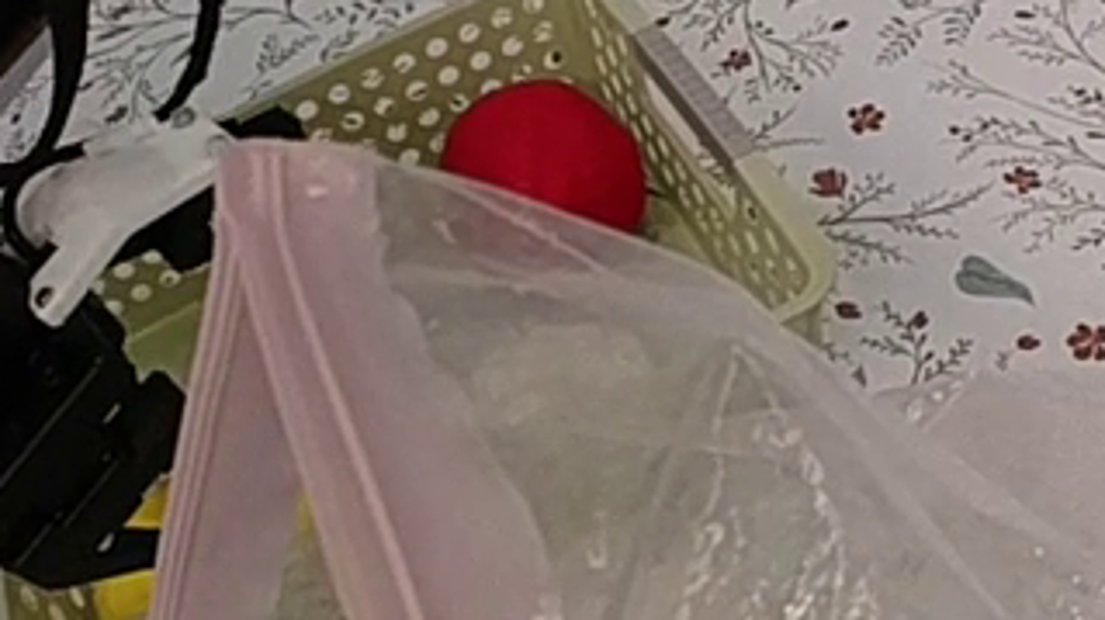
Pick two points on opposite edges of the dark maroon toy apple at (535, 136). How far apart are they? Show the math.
Actual span ≈ 6.8 cm
Opposite edges: (470, 113), (643, 175)
Apparent span = √((643 − 470)² + (175 − 113)²) = 184 px
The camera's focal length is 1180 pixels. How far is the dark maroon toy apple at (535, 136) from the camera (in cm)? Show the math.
Depth = focal length × actual span / apparent span = 1180 × 6.8 / 184 = 43.6 cm
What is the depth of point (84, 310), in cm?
30.7
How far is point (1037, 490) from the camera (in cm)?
34.6
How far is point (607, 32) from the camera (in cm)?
45.1
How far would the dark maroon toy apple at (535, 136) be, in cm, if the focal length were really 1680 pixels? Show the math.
Depth = focal length × actual span / apparent span = 1680 × 6.8 / 184 = 62.1 cm
